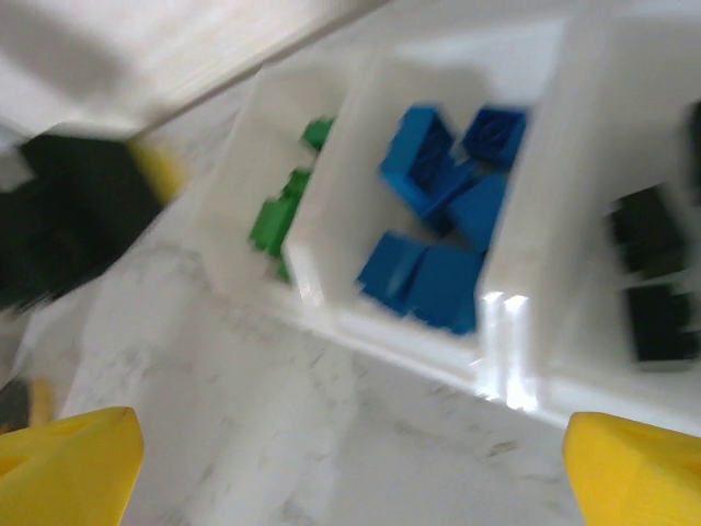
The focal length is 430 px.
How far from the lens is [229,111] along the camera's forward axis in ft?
1.695

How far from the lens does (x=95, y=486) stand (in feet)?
0.260

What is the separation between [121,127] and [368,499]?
65.4 centimetres

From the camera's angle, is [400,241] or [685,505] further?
[400,241]

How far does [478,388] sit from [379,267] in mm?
91

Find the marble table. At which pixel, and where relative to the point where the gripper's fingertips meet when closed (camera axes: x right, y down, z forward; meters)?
[219, 416], offset (-0.105, 0.084, 0.249)

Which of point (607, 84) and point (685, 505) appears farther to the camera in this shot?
point (607, 84)

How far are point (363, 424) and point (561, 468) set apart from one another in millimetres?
113

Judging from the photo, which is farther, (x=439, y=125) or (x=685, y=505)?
(x=439, y=125)

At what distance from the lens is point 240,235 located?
34.6 centimetres

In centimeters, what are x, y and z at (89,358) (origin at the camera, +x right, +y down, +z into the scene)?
(-30.2, 10.7, 49.5)

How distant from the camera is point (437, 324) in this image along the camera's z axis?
0.767 ft

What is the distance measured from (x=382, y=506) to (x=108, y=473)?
19.8cm

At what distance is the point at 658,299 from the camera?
0.582ft

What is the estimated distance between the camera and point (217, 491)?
31.6cm

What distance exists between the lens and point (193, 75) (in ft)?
1.802

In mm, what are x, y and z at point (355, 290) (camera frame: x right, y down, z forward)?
(3, 15, 270)

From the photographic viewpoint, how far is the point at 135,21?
0.477 metres
